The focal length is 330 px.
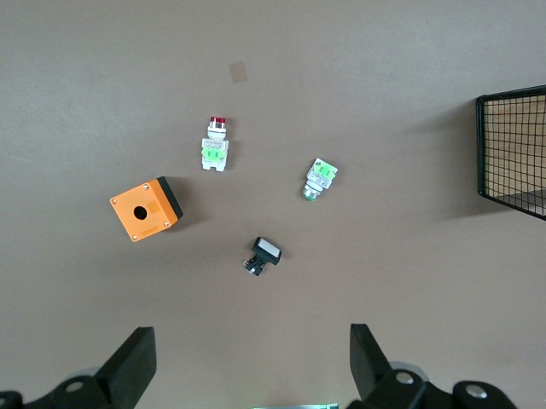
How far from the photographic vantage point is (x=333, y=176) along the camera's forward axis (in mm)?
518

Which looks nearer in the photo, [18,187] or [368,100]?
[368,100]

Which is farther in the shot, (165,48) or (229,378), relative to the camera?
(229,378)

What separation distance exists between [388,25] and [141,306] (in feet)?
2.080

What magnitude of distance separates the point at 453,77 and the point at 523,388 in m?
0.593

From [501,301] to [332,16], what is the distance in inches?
22.05

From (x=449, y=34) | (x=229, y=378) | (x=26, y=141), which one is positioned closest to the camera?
(x=449, y=34)

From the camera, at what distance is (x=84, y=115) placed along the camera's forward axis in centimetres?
53.5

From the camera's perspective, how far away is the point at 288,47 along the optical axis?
0.496m

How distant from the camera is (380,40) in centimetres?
48.8

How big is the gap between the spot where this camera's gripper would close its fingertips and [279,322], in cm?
47.7

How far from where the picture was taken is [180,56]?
0.506 m

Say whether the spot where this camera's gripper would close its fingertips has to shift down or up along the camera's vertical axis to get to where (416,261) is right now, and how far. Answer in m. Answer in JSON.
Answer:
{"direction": "down", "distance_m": 0.030}

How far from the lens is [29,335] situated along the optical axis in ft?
2.127

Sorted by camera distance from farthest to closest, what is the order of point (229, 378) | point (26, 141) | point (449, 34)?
point (229, 378), point (26, 141), point (449, 34)

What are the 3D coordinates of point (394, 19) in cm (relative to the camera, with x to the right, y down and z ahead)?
(17.4, -27.7, 48.0)

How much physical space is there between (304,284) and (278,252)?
0.275ft

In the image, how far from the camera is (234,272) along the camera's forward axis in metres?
0.594

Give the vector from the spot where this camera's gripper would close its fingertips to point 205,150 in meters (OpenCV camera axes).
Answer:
(-0.100, -0.153, 0.353)

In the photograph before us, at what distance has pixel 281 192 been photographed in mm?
553

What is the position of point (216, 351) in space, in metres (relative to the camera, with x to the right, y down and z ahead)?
(-0.115, 0.279, 0.639)

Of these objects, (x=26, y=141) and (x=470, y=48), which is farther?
(x=26, y=141)

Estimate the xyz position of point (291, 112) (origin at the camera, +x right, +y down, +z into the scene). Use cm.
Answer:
(2.5, -15.0, 52.0)

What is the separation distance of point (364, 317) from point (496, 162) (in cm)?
33.8

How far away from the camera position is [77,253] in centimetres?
59.9

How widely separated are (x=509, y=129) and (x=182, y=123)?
0.483m

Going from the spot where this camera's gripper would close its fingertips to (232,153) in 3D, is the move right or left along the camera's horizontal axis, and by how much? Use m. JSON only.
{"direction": "left", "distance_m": 0.060}
